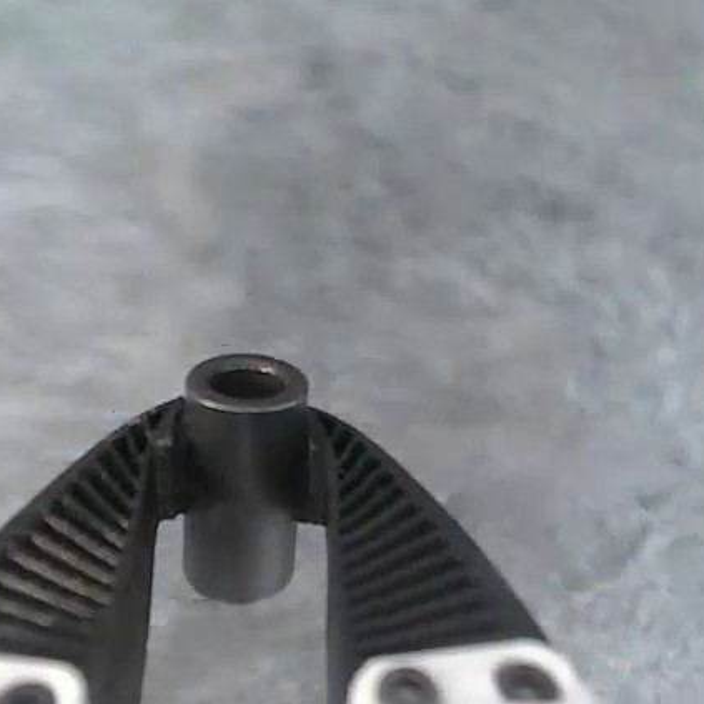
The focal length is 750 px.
<question>camera to the dark grey metal sleeve seen at (247, 401) distance pls
Use centimeters.</question>
<answer>11.1 centimetres</answer>
<question>Edge to edge, how wide is the dark grey metal sleeve seen at (247, 401) (centimeters)?</question>
<answer>1.5 centimetres</answer>
<question>What's the end-to-end length of the dark grey metal sleeve seen at (247, 401) (centimeters)?</question>
<answer>3.9 centimetres</answer>
